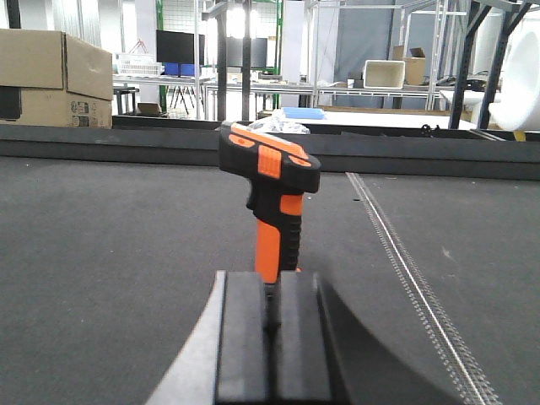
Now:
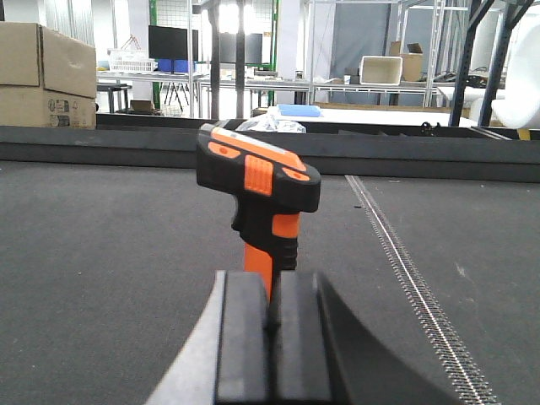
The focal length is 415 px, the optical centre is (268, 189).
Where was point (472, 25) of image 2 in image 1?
[470, 31]
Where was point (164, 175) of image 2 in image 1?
[175, 173]
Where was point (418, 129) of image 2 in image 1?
[419, 131]
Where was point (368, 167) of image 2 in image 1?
[370, 166]
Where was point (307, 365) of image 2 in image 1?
on the gripper
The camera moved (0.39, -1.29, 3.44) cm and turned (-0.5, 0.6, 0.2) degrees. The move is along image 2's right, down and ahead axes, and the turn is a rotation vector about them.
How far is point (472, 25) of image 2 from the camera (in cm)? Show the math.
In image 1: (470, 31)
Lens distortion: small
Without the rotation = (470, 31) rotated by (0.5, -0.6, -0.2) degrees = (465, 27)
Disparity in x = 465 - 472 = -7 px, too small to triangulate
Depth ≈ 182.4 cm
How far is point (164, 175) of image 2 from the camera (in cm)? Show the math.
In image 1: (175, 173)
Lens distortion: small
Without the rotation = (175, 173) rotated by (0.5, -0.6, -0.2) degrees = (170, 170)
Disparity in x = 170 - 164 = 6 px, too small to triangulate
Depth ≈ 85.9 cm
